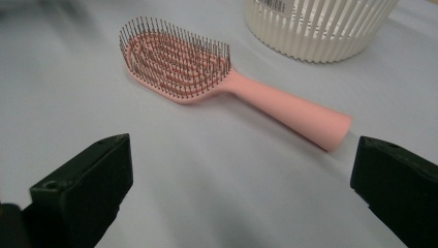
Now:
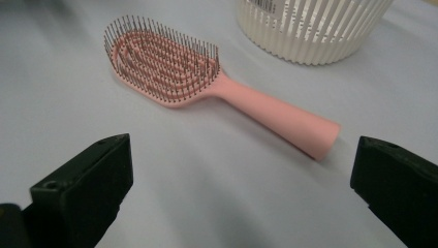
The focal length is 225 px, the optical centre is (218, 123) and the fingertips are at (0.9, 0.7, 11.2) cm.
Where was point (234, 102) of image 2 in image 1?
[247, 97]
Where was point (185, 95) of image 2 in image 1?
[198, 91]
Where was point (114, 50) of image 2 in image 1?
[128, 49]
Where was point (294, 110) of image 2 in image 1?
[306, 103]
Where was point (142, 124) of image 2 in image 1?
[152, 121]
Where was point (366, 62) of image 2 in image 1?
[374, 60]
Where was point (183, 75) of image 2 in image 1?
[195, 73]
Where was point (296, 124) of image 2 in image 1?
[308, 117]
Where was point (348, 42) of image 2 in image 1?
[356, 41]
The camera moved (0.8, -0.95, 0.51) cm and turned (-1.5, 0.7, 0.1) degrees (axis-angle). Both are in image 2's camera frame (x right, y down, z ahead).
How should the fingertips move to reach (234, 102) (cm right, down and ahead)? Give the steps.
In image 1: (247, 97)
Lens distortion: small
Corrected for the turn = (247, 97) rotated by (1.5, -0.7, -0.1) degrees = (244, 91)
Shift in y = 91 - 102 = -11 px
Pixels from centre = 91 - 123 = -32 px
Depth = (focal length · move down - pixels from centre · move ahead) / shift = (225 · (-0.95) - (-32) · 0.51) / (-11) = (-213.75 - (-16.32)) / (-11) = -197.43 / (-11) = 17.9 cm
Right of the camera = (x - centre x) · depth / focal length = (234 - 218) · 17.9 / 225 = 1.3 cm
Down from the camera = (y - centre y) · depth / focal length = (102 - 123) · 17.9 / 225 = -1.7 cm
Offset = (right, down, depth) - fingertips = (1.3, -1.7, 17.9) - (0.9, 0.7, 11.2) = (0.4, -2.4, 6.7) cm
Between the fingers? no
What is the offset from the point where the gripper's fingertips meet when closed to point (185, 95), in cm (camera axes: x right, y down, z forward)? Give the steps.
In image 1: (198, 91)
Lens distortion: small
Corrected for the turn = (198, 91) rotated by (1.5, -0.7, -0.1) degrees = (195, 85)
Shift in x = 195 - 185 = 10 px
Pixels from centre = 195 - 218 = -23 px
Depth = (focal length · move right - pixels from centre · move ahead) / shift = (225 · 0.8 - (-23) · 0.51) / 10 = (180 - (-11.73)) / 10 = 191.73 / 10 = 19.2 cm
Right of the camera = (x - centre x) · depth / focal length = (185 - 218) · 19.2 / 225 = -2.8 cm
Down from the camera = (y - centre y) · depth / focal length = (95 - 123) · 19.2 / 225 = -2.4 cm
Offset = (right, down, depth) - fingertips = (-2.8, -2.4, 19.2) - (0.9, 0.7, 11.2) = (-3.7, -3.1, 8.0) cm
Between the fingers? no
